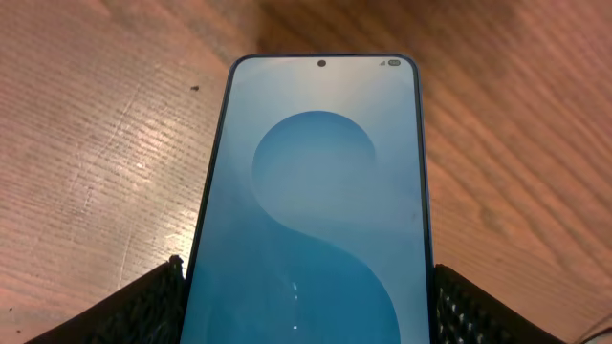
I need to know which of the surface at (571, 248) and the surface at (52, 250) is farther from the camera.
the surface at (571, 248)
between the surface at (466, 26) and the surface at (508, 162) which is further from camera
the surface at (508, 162)
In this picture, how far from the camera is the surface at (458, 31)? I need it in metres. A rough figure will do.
around 0.17 meters
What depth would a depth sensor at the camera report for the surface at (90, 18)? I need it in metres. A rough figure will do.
around 0.14 meters
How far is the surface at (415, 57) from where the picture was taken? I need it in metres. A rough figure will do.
around 0.17 meters
